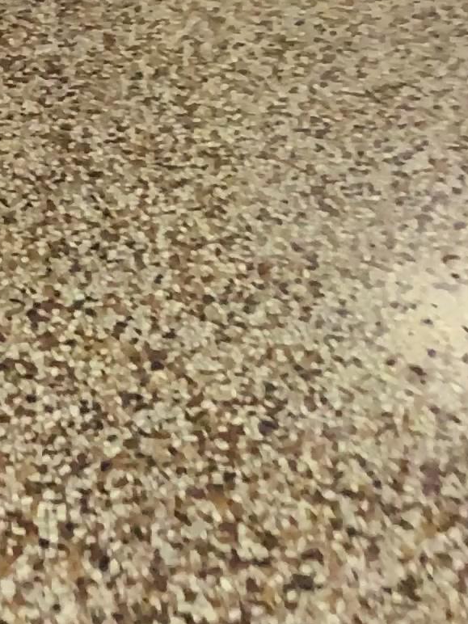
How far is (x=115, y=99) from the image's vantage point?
2.30 metres

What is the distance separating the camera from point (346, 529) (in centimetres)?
150

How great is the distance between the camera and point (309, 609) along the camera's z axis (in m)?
1.42

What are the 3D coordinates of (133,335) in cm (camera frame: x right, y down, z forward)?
(-14, 3, 179)

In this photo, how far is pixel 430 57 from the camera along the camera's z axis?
93.2 inches

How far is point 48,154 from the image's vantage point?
2.17 metres

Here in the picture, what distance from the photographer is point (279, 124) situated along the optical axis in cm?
221

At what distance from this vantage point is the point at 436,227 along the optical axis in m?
1.96

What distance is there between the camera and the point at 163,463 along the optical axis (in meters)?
1.60

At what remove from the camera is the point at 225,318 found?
1813 millimetres
